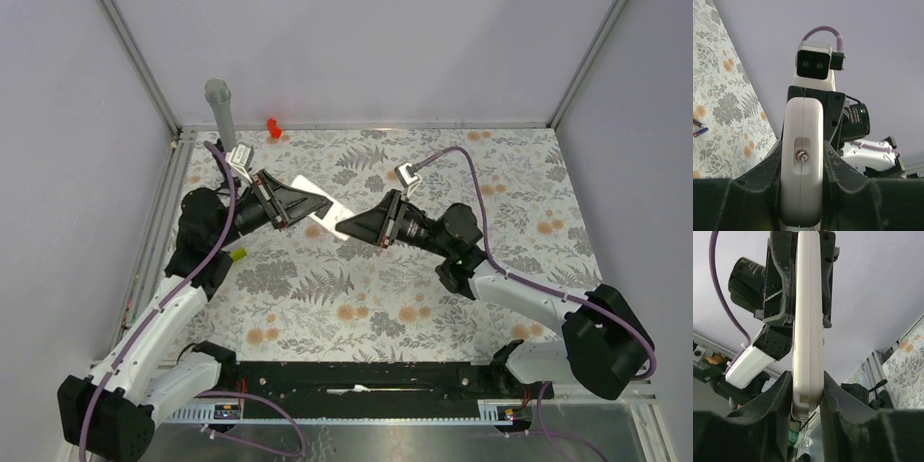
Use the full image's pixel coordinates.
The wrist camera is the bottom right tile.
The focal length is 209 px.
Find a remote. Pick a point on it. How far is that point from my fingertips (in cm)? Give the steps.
Where the fingertips would meet: pixel (805, 374), depth ~ 14.9 cm
Remote: pixel (808, 327), depth ~ 12.1 cm
Forward = object depth - fingertip depth = 12.1 - 14.9 = -2.8 cm
Right of the fingertips ~ 0.1 cm
Down from the fingertips ~ -3.1 cm
Distance = sqrt(forward**2 + right**2 + down**2) = sqrt((-2.8)**2 + 0.1**2 + (-3.1)**2) = 4.2 cm
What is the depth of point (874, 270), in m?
0.629
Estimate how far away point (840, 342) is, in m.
0.768
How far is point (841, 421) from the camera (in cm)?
6.0
